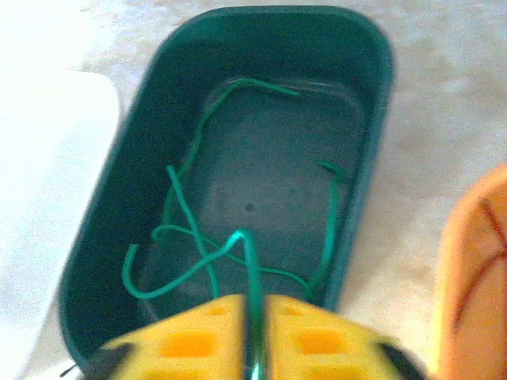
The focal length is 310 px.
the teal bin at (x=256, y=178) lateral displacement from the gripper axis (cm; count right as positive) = 0.2
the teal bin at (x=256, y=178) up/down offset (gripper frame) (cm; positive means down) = 2.2
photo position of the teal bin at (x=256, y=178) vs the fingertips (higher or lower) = higher
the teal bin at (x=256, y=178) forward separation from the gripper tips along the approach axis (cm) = 15.2
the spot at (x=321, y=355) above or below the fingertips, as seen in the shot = below
